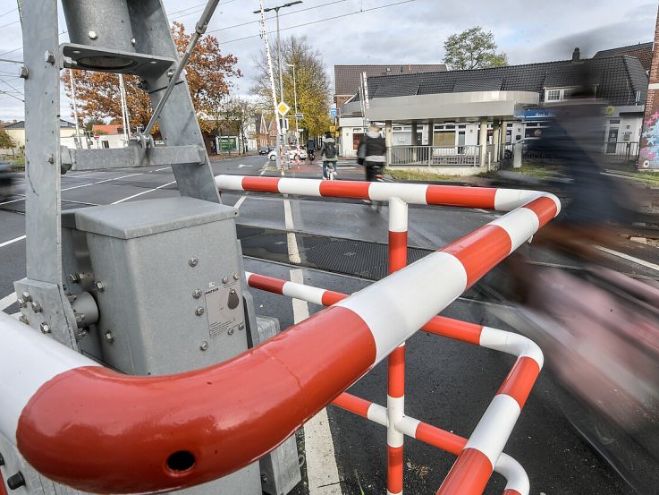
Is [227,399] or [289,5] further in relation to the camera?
[289,5]

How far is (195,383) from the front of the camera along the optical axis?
501 millimetres

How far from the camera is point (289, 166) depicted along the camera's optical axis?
29887 mm

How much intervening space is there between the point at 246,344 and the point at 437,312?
1150mm

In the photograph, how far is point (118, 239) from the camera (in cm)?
133

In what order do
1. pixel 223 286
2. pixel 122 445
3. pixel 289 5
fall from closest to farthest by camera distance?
pixel 122 445
pixel 223 286
pixel 289 5

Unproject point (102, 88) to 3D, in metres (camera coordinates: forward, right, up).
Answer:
(47.42, -23.55, 16.60)

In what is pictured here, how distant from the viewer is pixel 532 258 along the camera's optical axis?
3893 mm

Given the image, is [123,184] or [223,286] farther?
[123,184]

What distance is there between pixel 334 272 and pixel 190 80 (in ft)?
152

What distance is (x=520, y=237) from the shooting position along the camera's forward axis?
1.34 meters

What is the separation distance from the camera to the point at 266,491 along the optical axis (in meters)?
2.24

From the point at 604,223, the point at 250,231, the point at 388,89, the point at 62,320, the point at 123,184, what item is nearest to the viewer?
the point at 62,320

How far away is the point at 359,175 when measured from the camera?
70.7 ft

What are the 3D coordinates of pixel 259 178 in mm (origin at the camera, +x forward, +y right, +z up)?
(2698, -417, 417)

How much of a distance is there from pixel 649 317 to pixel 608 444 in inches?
37.6

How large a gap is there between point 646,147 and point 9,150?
93.7 m

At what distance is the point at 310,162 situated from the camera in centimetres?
3763

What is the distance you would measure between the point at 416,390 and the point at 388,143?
2491cm

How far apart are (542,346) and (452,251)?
8.47ft

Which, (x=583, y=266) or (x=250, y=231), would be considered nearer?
(x=583, y=266)

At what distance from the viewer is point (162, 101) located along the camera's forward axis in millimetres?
1660

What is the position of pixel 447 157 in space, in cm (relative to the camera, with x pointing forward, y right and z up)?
(2487, 680, 518)
